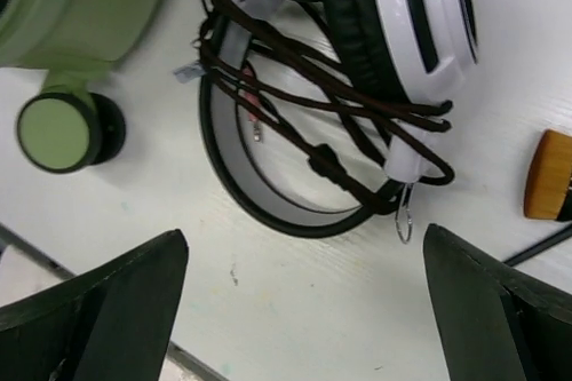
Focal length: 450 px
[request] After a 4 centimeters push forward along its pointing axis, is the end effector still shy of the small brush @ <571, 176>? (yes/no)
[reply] yes
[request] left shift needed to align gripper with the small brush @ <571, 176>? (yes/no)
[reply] no
